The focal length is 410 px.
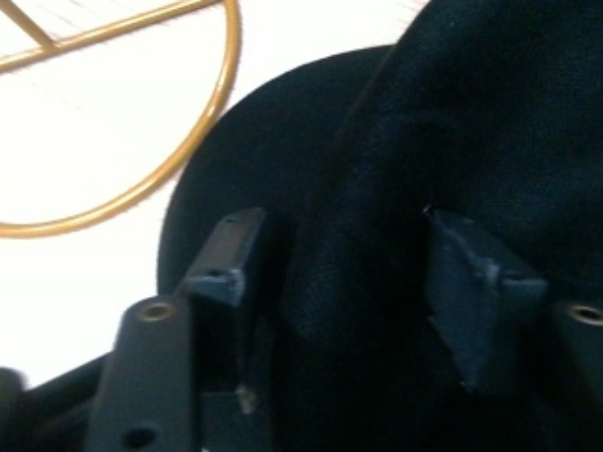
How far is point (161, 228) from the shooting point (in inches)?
5.81

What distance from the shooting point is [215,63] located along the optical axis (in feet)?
0.54

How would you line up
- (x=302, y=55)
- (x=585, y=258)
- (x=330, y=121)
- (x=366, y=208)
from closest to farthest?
(x=366, y=208) < (x=585, y=258) < (x=330, y=121) < (x=302, y=55)

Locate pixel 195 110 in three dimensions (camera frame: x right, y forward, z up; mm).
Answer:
(-42, 162, 46)

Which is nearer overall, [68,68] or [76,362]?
[76,362]

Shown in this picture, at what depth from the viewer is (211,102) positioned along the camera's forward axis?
0.529 ft

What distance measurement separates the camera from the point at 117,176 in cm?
15.9

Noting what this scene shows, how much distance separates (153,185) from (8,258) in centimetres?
6.2

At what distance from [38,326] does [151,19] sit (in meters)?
0.13

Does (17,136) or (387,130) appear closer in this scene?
(387,130)

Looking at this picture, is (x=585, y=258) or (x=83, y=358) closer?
(x=585, y=258)

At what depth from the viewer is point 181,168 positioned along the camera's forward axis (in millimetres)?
159

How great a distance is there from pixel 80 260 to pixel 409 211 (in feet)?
0.40

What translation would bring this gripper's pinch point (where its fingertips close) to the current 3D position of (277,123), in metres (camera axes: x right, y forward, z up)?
(-0.018, 0.032, 0.045)

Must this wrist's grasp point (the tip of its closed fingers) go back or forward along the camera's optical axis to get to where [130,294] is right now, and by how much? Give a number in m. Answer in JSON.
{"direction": "forward", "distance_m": 0.036}

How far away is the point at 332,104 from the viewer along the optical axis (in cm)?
14.2

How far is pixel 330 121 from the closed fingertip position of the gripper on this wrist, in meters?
0.05

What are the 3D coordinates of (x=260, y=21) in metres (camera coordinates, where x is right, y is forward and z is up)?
(-0.017, 0.168, 0.084)

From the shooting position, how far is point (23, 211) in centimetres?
15.9

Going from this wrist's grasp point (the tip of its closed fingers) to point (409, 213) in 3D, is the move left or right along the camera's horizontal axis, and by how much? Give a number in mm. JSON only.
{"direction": "right", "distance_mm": 17}

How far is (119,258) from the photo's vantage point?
0.499 feet

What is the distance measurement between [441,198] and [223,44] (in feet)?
0.37

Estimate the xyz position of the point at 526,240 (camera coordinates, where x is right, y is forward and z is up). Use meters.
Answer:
(0.064, 0.116, -0.004)

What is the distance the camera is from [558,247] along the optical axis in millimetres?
117

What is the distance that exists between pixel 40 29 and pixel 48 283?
104 mm

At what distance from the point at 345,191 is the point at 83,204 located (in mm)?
113

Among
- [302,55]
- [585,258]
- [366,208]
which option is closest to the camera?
[366,208]
